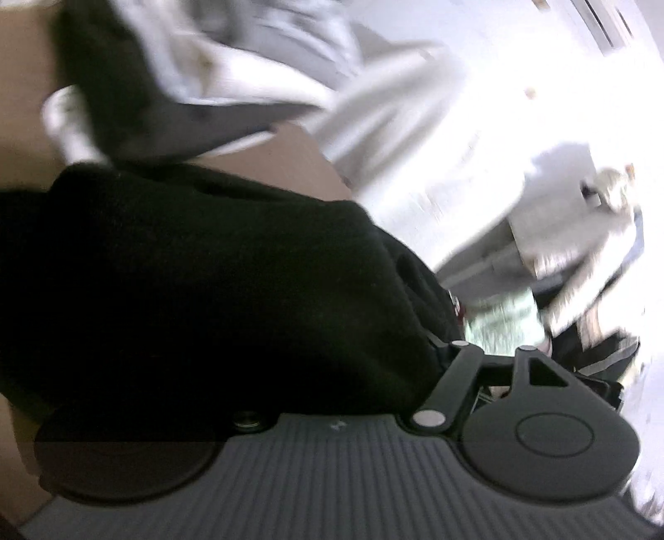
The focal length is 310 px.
Is the spot at pixel (449, 413) nearer to the point the photo was taken from than the spot at pixel (441, 186)?
1. No 2. Yes
2
Could you estimate how far the spot at pixel (203, 451) is from the camera?
1. 3.3 centimeters 2. 5.4 centimeters 3. 14.0 centimeters 4. 8.7 centimeters
2
How far is the spot at pixel (295, 458) from where the picture was taken?
1. 8.7 centimeters 2. 5.3 centimeters
2
Tell me the distance between the camera and the spot at pixel (419, 210).
1. 31.7 centimeters 2. 103.8 centimeters 3. 187.8 centimeters 4. 57.4 centimeters
2
